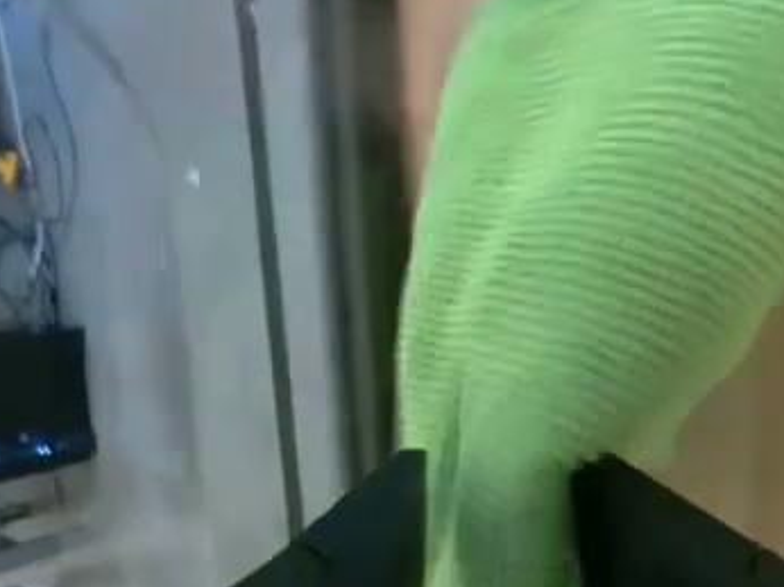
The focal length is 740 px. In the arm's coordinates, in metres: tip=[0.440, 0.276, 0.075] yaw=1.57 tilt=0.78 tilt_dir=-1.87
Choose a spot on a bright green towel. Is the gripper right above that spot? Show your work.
Bright green towel: pixel (492, 567)
Where the gripper would land: (509, 486)
Offset right in the image ≈ 0.007 m (measured in the arm's xy plane; from this camera angle, the point appears left of the landing spot)
Offset up in the image ≈ -0.007 m
Image right, in the arm's axes = (cos(yaw), sin(yaw)) = (cos(1.57), sin(1.57)) = (0.001, 1.000)
Image up, in the arm's axes = (-sin(yaw), cos(yaw)) = (-1.000, 0.001)
Move = offset right × image right + offset up × image up = 0.007 × (0.001, 1.000) + (-0.007) × (-1.000, 0.001) = (0.007, 0.007) m
Target = tip + move = (0.440, 0.276) + (0.007, 0.007) = (0.447, 0.283) m
Length of the move = √(0.007² + 0.007²) = 0.010 m
Lined up (within 0.02 m)? 0.010 < 0.02, so yes
